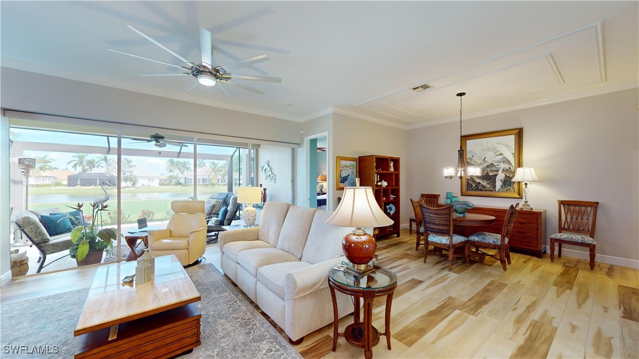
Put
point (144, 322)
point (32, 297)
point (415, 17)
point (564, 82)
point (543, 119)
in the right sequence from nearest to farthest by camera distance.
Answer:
point (144, 322) → point (415, 17) → point (32, 297) → point (564, 82) → point (543, 119)

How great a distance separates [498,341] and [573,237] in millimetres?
3106

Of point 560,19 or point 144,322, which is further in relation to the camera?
point 560,19

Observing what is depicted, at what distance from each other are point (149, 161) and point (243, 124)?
179 cm

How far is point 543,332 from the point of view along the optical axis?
2.13 meters

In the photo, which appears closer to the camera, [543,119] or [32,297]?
[32,297]

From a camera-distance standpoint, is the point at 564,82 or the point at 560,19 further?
the point at 564,82

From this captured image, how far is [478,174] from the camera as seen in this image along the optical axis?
4.72 metres

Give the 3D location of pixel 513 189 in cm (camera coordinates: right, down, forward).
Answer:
(390, 20, 480)

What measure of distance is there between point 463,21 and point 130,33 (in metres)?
3.36

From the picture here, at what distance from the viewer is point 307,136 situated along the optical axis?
5.62 metres

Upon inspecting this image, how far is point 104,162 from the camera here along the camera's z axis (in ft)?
12.5

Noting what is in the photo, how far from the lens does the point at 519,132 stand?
15.4ft

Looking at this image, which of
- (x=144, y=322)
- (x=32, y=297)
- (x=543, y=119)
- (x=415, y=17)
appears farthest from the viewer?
(x=543, y=119)

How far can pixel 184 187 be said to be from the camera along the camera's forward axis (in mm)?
4508

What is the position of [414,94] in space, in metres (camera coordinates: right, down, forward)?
(1.66, -1.49, 4.19)

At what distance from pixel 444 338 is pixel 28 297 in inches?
175

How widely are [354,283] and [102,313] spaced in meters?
1.81

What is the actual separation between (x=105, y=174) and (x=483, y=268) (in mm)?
6113

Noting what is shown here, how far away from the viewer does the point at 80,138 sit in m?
3.65

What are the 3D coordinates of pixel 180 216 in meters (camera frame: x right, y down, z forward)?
(-2.32, 0.62, 3.99)

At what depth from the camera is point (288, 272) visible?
6.60ft

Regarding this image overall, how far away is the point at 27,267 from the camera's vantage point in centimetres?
332
